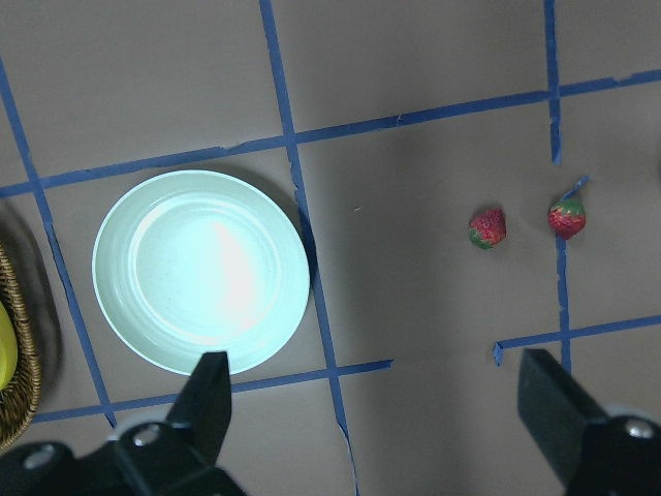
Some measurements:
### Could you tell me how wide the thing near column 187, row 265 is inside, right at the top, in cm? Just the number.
19

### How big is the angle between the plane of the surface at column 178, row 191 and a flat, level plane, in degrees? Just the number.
25

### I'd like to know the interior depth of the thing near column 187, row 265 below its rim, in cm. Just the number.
2

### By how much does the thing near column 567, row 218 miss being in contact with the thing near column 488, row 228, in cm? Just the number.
4

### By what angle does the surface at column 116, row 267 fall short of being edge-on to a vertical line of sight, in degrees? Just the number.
62

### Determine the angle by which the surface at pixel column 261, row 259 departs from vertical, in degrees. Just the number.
84

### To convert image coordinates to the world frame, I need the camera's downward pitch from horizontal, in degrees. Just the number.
75

